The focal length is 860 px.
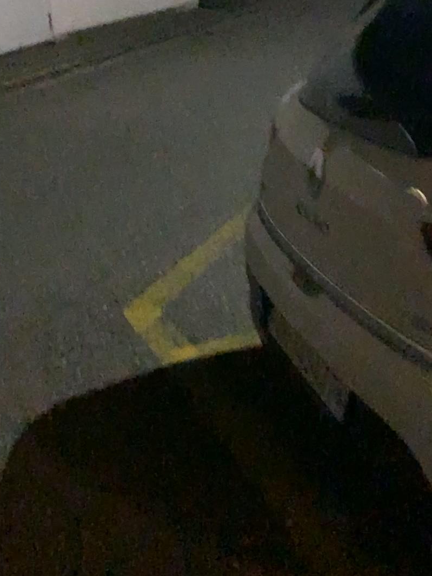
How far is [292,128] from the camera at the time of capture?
7.19 feet

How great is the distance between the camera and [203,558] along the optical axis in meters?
2.21

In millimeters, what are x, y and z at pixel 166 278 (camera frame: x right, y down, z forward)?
(-216, -44, 3812)

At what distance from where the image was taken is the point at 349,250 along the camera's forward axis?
6.03 feet

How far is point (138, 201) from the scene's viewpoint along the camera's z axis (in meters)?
4.86

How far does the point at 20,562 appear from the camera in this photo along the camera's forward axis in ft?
7.36

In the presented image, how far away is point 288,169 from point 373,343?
65cm

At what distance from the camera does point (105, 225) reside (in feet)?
14.9

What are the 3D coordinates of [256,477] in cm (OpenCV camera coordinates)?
(11, 53, 249)

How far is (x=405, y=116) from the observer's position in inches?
68.9

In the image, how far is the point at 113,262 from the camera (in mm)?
4048

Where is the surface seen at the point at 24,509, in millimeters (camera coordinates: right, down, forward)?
(-514, 591, 2433)

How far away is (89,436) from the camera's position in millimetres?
2746
